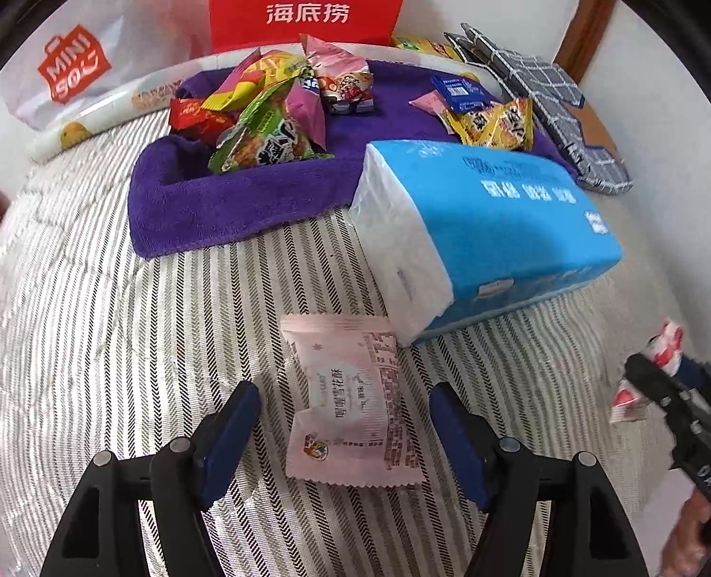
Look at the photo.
**Which lies at a shorter distance from the camera: the spot at (574, 426) or the spot at (419, 88)?**
spot at (574, 426)

**Which lies at a shorter distance from the camera: the spot at (480, 321) or the spot at (175, 376)?**
spot at (175, 376)

**Which lies at a shorter distance from the camera: the spot at (445, 129) or the spot at (387, 205)?**
spot at (387, 205)

**What is the true 3D distance from the spot at (480, 321) to the spot at (387, 205) (metres)? Round it. Just the number.**
0.08

**The spot at (367, 544) is how far from the camera (metres)? Round it. Just the number.**
0.09

